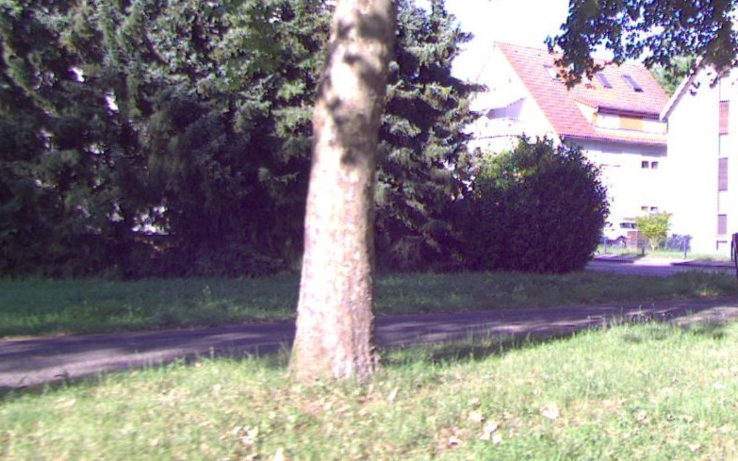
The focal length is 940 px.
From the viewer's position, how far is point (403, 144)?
24640 millimetres

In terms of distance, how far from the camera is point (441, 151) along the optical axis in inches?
982

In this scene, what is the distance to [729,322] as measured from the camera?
36.0 ft

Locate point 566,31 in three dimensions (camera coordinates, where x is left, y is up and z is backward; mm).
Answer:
(-3859, 3711, -17839)

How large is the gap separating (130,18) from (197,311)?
11.6 metres

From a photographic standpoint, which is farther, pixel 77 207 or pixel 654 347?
pixel 77 207

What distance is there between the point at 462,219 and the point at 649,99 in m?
43.8

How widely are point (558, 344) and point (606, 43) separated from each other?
488 inches

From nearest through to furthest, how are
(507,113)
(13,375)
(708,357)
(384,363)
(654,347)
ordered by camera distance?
(384,363) < (13,375) < (708,357) < (654,347) < (507,113)

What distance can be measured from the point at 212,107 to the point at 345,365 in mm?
14986

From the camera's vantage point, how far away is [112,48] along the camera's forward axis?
807 inches

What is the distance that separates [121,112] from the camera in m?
22.1

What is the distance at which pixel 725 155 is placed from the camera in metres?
46.0

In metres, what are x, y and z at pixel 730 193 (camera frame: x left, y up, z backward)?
(-18.03, 1.74, -44.94)

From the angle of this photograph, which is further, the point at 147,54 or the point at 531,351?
the point at 147,54

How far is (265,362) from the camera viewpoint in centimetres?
780

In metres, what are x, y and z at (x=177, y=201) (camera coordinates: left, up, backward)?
(4.29, 0.64, -21.92)

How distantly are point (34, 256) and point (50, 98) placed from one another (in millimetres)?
3329

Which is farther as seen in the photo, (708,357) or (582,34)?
(582,34)

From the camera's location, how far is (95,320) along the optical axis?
10.7m

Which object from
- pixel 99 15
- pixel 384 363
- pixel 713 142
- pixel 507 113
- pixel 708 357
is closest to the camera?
pixel 384 363

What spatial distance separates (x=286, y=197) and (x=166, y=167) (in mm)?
2759

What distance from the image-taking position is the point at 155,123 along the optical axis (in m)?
21.2
